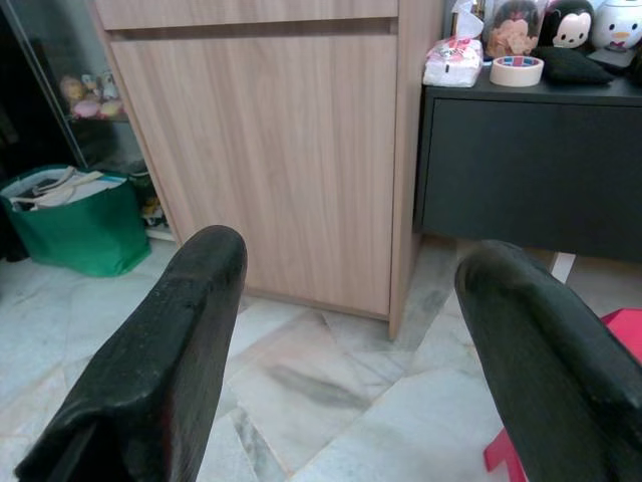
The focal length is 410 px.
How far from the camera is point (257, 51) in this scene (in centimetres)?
66.1

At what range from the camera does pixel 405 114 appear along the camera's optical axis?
2.198 ft

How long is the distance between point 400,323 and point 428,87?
0.57m

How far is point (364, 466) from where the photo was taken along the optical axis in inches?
30.69

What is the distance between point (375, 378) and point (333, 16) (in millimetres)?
737

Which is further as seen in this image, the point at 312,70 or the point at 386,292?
the point at 386,292

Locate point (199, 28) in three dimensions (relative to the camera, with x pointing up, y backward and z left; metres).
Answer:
(0.351, -0.671, 0.208)

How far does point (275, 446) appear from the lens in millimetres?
821

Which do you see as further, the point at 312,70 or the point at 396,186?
the point at 396,186

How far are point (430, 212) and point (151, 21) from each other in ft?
2.21

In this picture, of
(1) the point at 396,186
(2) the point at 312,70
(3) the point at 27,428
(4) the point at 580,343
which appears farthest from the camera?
(3) the point at 27,428

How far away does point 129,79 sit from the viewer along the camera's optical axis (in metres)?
0.78

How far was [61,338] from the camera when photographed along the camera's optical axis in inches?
42.47

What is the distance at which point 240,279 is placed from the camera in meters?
0.10

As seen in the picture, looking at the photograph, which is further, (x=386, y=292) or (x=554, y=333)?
(x=386, y=292)

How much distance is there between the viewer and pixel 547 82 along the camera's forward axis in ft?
2.53

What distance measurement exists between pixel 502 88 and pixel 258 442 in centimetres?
84.5

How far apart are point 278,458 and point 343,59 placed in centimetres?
74.0

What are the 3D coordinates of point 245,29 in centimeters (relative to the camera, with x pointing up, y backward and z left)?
(33.6, -64.7, 12.7)

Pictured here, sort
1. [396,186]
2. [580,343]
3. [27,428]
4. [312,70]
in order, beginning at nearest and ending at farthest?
1. [580,343]
2. [312,70]
3. [396,186]
4. [27,428]

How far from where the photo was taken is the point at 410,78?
2.174 ft

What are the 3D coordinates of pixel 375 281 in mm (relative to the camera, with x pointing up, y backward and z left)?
(-92, -902, -113)

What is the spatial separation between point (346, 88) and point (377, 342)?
24.61 inches
